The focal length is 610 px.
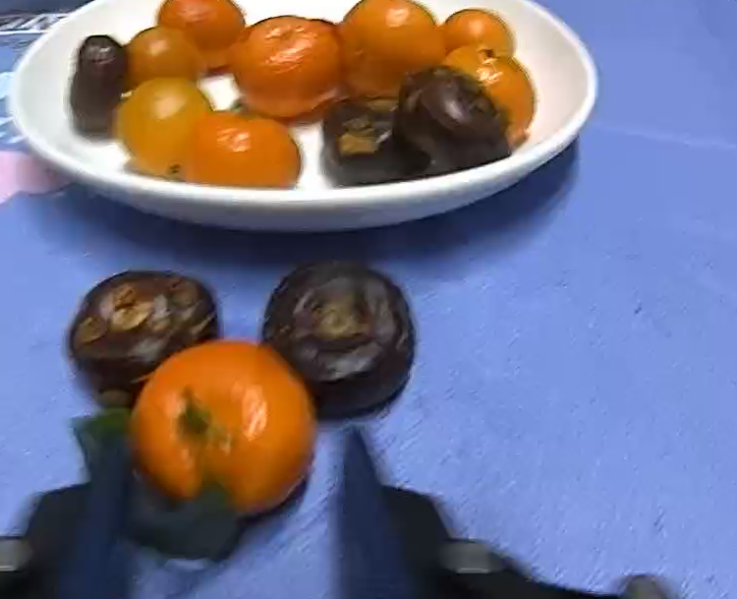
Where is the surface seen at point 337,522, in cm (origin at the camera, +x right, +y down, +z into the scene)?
(-0.6, 5.2, 13.5)

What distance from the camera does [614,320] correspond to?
0.182 metres

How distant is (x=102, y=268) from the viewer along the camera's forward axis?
0.187 meters

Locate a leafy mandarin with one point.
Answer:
(222, 424)

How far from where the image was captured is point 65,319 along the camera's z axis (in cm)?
17.1

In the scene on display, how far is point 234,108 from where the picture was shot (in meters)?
0.249

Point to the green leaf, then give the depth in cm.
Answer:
(179, 519), 11.1 cm

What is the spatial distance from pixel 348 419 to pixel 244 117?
0.095m

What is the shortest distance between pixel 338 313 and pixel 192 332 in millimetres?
37

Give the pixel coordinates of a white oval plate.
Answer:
[556, 124]

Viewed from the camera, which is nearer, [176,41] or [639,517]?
[639,517]

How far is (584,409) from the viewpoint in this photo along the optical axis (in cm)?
15.9

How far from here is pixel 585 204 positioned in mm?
222

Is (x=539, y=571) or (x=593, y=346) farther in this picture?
(x=593, y=346)

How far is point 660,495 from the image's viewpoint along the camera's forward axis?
14.1 cm

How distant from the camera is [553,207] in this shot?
0.719 feet

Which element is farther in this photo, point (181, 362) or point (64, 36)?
point (64, 36)

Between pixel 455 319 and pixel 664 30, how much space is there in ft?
1.067

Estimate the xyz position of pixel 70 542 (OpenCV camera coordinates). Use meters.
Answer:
(-0.043, 0.037, 0.078)
